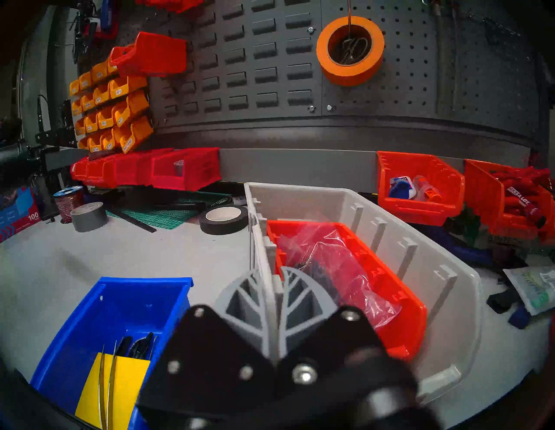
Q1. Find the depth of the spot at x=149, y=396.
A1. Approximately 41 mm.

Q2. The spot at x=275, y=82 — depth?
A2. Approximately 426 mm.

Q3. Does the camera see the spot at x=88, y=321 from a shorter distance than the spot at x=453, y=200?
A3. Yes.

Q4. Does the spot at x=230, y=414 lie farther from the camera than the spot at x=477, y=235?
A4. No.

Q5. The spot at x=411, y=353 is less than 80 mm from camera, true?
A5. No.

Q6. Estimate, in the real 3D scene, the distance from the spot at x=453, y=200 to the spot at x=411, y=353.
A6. Approximately 210 mm.

